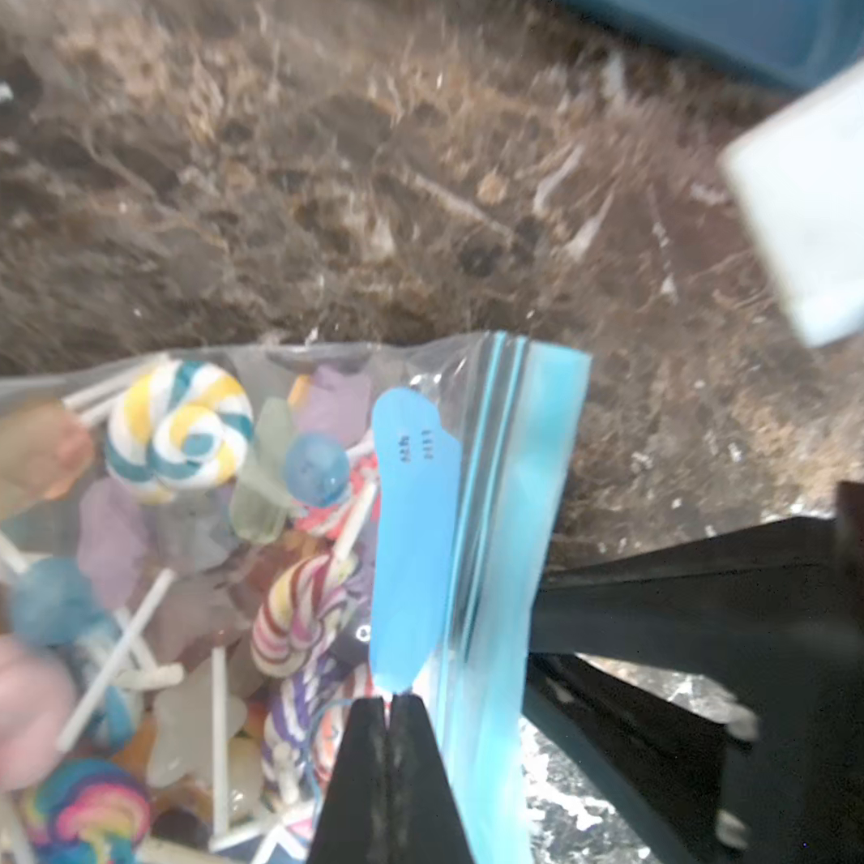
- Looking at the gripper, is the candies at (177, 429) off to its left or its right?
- Left
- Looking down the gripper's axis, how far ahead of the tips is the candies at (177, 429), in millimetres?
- 26 mm
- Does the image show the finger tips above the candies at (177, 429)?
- No
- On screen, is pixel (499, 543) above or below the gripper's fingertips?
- Above
